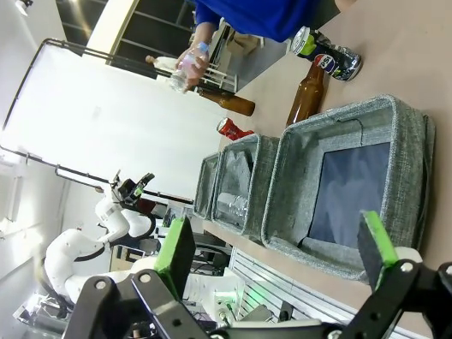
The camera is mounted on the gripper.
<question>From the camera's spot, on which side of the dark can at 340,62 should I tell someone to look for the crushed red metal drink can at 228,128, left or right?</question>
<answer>left</answer>
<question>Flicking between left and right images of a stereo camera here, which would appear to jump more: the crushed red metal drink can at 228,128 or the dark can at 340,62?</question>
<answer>the dark can</answer>
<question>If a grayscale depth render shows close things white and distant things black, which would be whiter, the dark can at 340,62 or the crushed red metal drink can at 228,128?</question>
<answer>the dark can</answer>
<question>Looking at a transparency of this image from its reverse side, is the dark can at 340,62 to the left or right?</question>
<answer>left</answer>
